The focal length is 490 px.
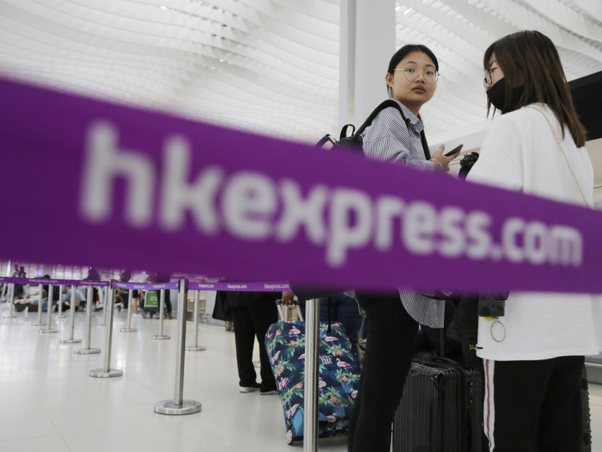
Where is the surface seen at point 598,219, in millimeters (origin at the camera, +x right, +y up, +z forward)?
(479, 11, 778)

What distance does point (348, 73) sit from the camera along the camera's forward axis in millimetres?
4035

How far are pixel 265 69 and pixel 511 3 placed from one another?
6.47 metres

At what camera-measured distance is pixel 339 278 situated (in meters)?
0.49

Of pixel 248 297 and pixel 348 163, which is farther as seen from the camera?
pixel 248 297

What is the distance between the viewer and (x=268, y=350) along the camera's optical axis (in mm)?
2907

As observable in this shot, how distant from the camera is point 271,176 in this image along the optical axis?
1.48 feet

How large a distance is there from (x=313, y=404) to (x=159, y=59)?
1245cm

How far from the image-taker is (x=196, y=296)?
550 centimetres

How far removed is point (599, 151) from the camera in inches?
257

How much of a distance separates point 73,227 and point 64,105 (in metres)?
0.09

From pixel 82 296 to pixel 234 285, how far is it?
12285 mm

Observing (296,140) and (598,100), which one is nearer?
(296,140)

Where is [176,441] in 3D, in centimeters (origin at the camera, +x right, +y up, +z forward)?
(-60, -103, 236)

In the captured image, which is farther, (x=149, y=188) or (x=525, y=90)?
(x=525, y=90)

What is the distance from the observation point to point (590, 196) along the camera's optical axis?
1179mm

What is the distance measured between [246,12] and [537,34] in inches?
407

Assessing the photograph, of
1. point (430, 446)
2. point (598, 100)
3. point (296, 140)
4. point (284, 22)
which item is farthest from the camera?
point (284, 22)

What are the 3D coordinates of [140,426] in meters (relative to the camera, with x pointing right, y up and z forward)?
(-0.84, -1.05, 2.59)

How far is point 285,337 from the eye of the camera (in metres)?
2.84

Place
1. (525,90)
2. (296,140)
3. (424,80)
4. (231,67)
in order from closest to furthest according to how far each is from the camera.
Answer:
(296,140)
(525,90)
(424,80)
(231,67)

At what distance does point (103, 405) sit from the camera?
10.0 ft

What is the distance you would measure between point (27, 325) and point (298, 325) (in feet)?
24.5
